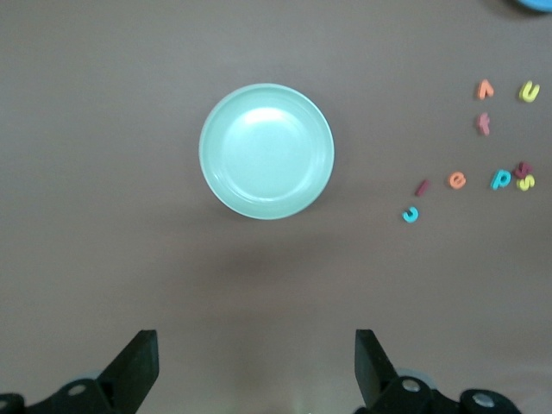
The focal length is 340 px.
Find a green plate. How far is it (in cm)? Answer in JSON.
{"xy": [267, 142], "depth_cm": 50.8}
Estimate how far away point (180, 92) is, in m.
0.49
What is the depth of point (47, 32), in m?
0.46
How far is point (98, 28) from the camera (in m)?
0.46
